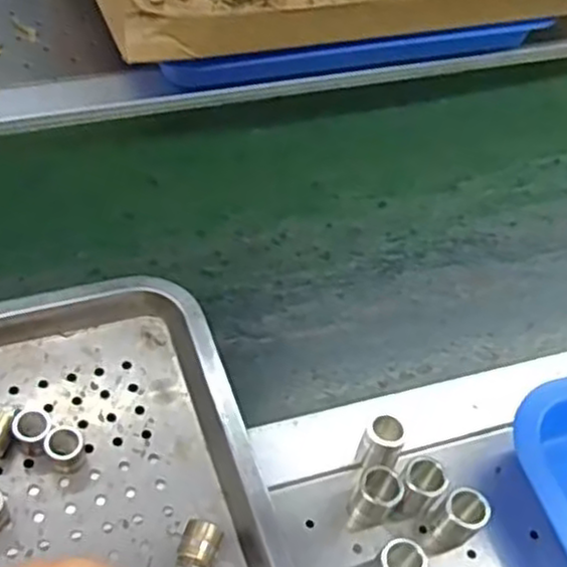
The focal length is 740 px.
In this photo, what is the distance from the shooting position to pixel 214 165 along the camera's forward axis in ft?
1.879

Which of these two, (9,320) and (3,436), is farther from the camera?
(9,320)

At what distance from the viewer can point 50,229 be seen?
1.676 feet

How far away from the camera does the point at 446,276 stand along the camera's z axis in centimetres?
53.0

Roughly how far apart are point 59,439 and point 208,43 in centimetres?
31.4

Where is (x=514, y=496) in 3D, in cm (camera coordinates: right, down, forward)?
(13.1, 12.2, 42.3)

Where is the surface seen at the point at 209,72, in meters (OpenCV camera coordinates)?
(-0.061, -0.167, 0.617)

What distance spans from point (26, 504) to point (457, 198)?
38.4 centimetres

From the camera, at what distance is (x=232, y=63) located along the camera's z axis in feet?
2.028

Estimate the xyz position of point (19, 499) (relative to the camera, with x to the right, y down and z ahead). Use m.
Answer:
(-0.141, 0.115, 0.378)

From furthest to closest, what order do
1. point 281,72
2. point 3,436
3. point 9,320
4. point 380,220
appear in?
1. point 281,72
2. point 380,220
3. point 9,320
4. point 3,436

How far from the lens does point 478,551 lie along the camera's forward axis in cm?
39.9

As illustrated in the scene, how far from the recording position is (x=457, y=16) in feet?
2.100

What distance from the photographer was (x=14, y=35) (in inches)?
24.96

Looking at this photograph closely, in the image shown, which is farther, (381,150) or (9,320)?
(381,150)

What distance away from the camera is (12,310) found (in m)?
0.435

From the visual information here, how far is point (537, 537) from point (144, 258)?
0.979ft

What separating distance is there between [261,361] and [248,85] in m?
0.273

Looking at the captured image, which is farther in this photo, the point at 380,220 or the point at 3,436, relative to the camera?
the point at 380,220

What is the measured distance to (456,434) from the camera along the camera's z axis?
1.449 ft

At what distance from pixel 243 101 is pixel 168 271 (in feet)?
0.647

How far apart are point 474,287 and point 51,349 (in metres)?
0.286

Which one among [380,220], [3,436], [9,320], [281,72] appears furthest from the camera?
[281,72]
